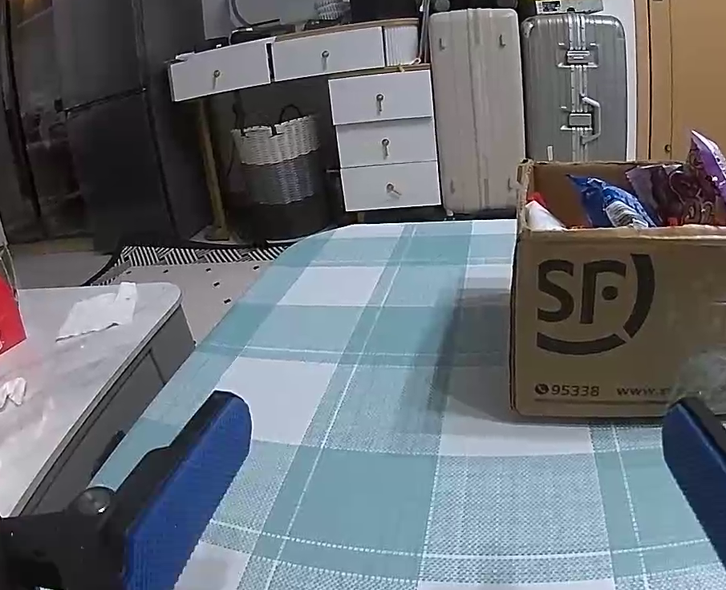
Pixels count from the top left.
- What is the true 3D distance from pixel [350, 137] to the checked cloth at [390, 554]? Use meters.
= 1.58
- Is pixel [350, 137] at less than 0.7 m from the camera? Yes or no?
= no
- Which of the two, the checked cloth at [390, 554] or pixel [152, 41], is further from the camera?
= pixel [152, 41]
